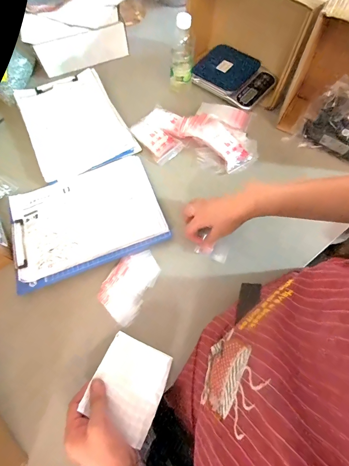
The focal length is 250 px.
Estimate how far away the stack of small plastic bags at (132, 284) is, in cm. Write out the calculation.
Edge pixels: (152, 255), (109, 313)
Physical size ≈ 13.6 cm
Size in the image = √((152 - 109)² + (313 - 255)²) = 72 px
Distance = focal length × physical size / size in the image = 250 × 13.6 / 72 = 47.2 cm
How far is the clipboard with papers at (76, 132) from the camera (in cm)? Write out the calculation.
Edge pixels: (33, 150), (122, 119)
Physical size ≈ 23.8 cm
Size in the image = √((122 - 33)² + (150 - 119)²) = 94 px
Distance = focal length × physical size / size in the image = 250 × 23.8 / 94 = 63.3 cm
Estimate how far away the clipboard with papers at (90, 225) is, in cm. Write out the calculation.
Edge pixels: (13, 250), (156, 197)
Physical size ≈ 32.0 cm
Size in the image = √((156 - 13)² + (250 - 197)²) = 153 px
Distance = focal length × physical size / size in the image = 250 × 32.0 / 153 = 52.3 cm
